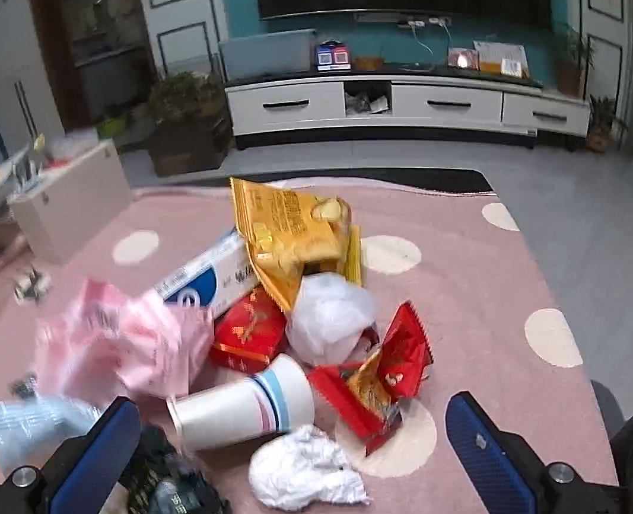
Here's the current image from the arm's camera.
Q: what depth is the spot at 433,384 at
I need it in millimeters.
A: 258 mm, roughly.
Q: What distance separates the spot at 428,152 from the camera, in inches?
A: It's roughly 67.9 in from the lens.
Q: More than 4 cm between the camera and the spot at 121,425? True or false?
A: true
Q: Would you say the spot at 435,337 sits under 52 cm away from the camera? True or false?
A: true
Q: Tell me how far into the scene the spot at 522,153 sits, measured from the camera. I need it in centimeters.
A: It's about 171.0 cm away.
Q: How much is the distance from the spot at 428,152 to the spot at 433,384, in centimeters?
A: Roughly 166.0 cm.
